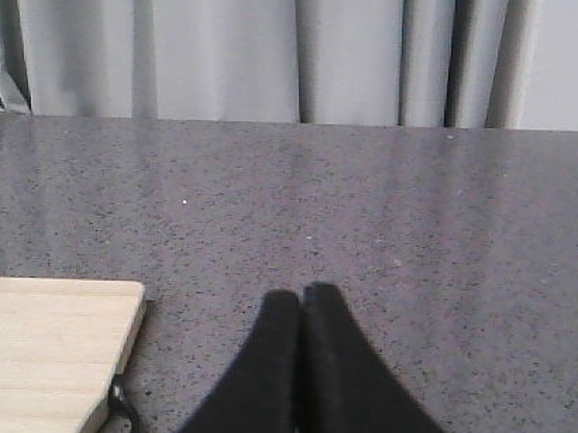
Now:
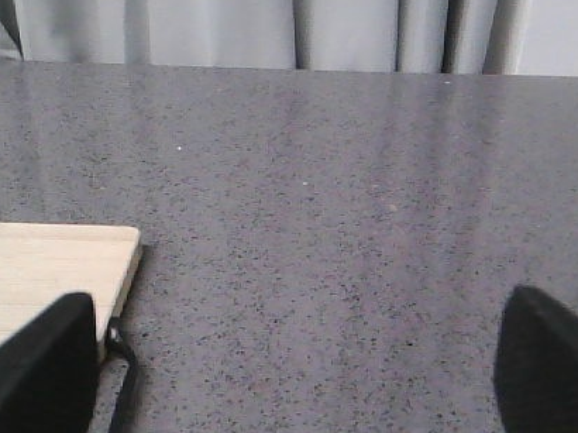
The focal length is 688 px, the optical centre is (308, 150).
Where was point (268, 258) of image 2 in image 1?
hidden
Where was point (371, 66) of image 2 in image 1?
[374, 121]
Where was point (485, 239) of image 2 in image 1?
[490, 294]
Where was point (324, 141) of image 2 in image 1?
[329, 195]
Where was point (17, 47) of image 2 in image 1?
[26, 101]
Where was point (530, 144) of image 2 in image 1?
[534, 198]
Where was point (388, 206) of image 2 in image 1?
[392, 261]
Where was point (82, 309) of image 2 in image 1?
on the gripper
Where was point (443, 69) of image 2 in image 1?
[445, 124]
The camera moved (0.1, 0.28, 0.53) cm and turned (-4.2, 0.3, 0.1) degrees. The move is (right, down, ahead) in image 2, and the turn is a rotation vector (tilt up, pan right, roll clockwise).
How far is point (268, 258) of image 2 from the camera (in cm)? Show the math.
In image 1: hidden, so can't triangulate
Depth by eye: about 45.5 cm
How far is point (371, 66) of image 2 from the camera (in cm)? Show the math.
In image 1: (374, 121)
Lens distortion: small
Corrected for the turn = (374, 121) rotated by (4.2, -0.3, -0.1) degrees = (371, 70)
Shift in y = 70 - 66 = 4 px, too small to triangulate
Depth by eye: about 76.5 cm
